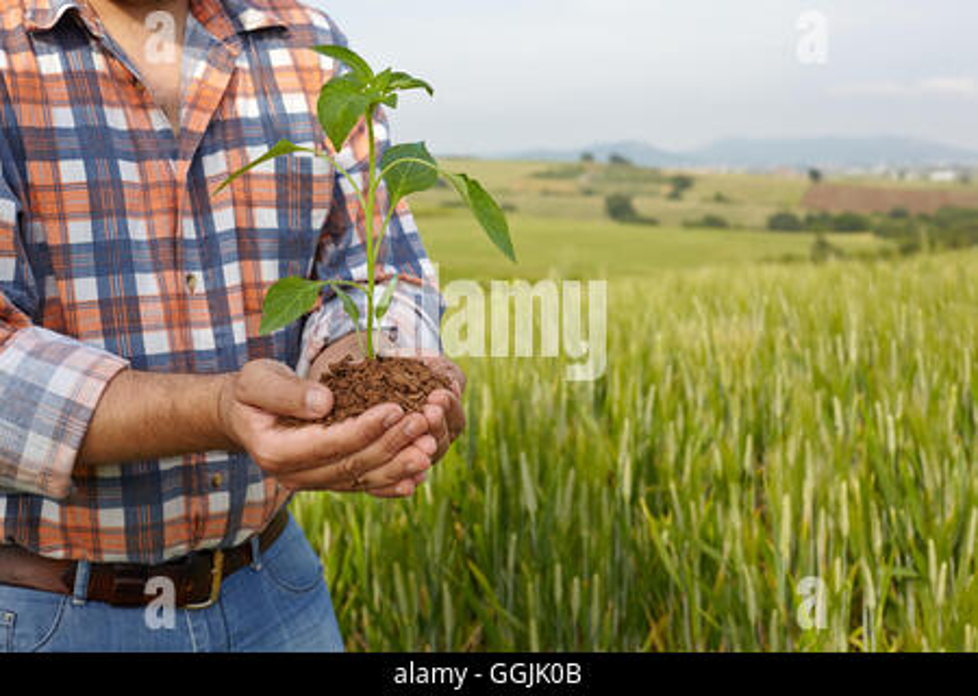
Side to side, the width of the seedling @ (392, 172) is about 21 cm.
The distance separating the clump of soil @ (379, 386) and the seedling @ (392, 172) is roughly 17 cm.
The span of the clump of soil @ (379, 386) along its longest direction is 9 cm.
